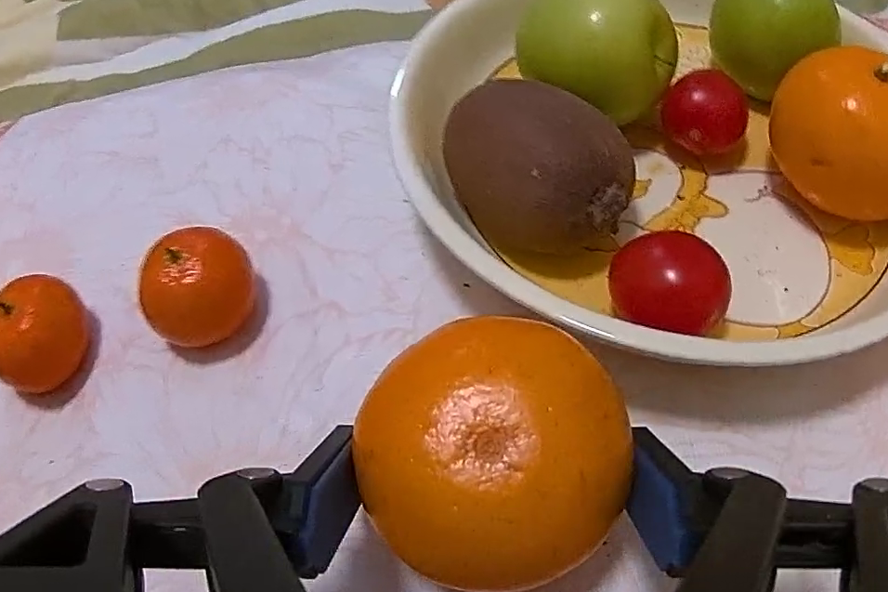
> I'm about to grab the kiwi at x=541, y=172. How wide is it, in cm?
Around 5.6 cm
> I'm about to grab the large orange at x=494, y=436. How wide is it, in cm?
Around 4.9 cm
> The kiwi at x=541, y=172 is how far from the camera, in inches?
Around 7.3 in
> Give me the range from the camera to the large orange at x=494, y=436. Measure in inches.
Around 4.4 in
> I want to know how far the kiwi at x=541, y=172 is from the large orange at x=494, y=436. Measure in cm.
Around 9.3 cm
